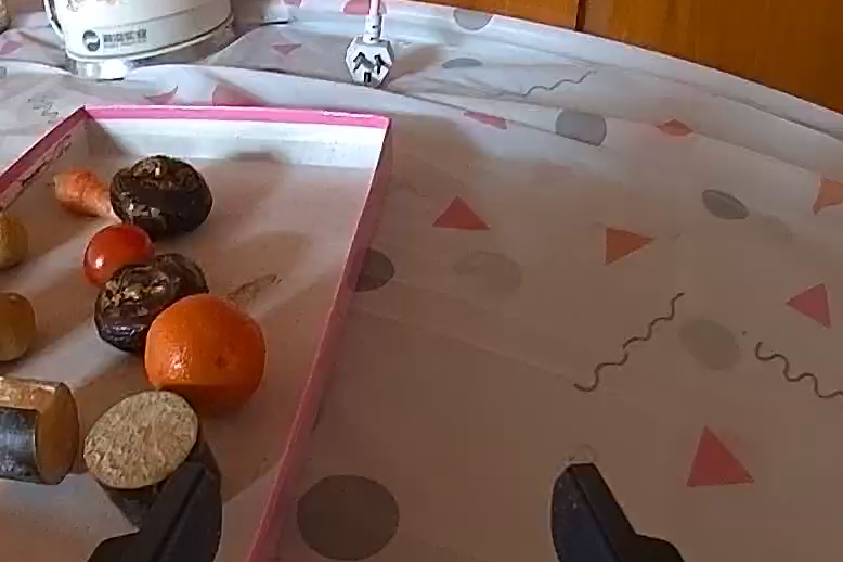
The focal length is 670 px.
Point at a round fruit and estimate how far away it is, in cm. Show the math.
Pixel: (203, 344)
Edges: (153, 323), (260, 381)
Apparent size = √((260 - 153)² + (381 - 323)²) = 122 px
Actual size ≈ 3.9 cm
Depth = focal length × actual size / apparent size = 670 × 3.9 / 122 = 21.4 cm
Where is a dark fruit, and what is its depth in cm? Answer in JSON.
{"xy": [160, 192], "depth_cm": 27.9}
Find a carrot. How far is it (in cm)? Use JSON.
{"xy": [82, 192], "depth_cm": 30.1}
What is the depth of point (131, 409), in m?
0.186
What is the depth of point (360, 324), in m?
0.257
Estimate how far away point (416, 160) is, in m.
0.356
